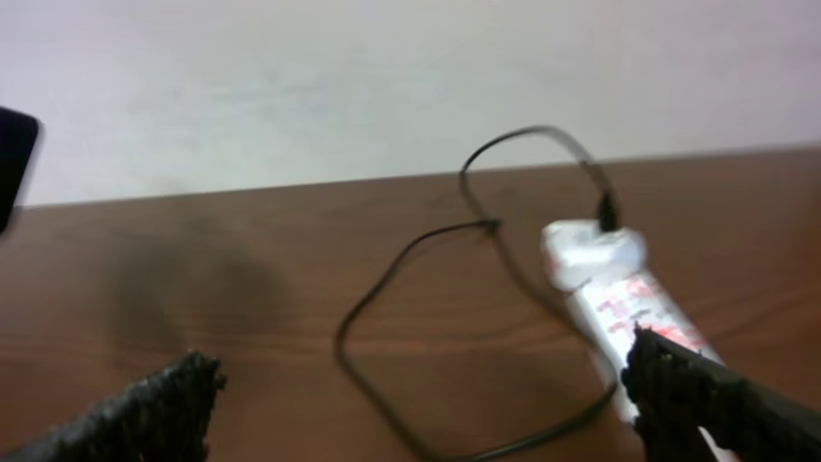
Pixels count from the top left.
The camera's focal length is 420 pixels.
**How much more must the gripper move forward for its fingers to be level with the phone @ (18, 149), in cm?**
About 14.8 cm

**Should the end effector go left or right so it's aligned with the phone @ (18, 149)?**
Left

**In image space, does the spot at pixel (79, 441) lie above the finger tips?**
No

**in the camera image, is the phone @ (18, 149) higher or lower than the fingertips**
Higher

